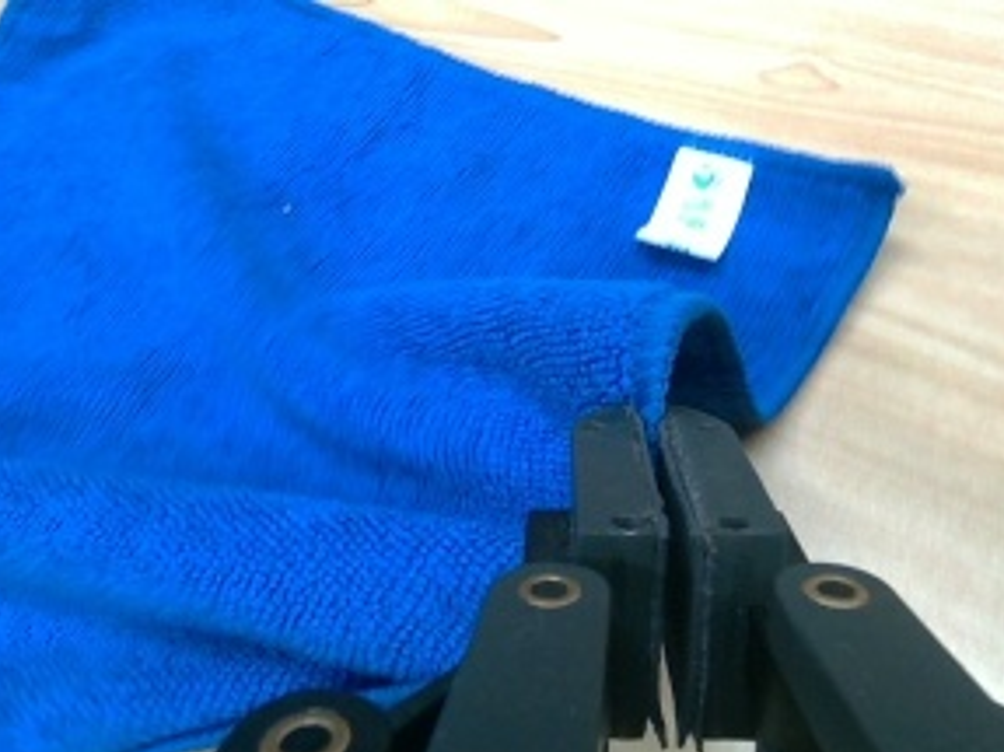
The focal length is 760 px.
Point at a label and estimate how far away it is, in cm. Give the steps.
Pixel: (697, 201)
Edge pixels: (663, 191), (739, 216)
Size in the image = √((739 - 663)² + (216 - 191)²) = 80 px
Real size ≈ 2.0 cm
Distance = focal length × real size / size in the image = 760 × 2.0 / 80 = 19.0 cm
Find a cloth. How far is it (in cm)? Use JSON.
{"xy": [190, 351], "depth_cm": 19.6}
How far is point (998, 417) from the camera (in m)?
0.156
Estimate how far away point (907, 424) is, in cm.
15.8
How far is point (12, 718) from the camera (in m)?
0.151
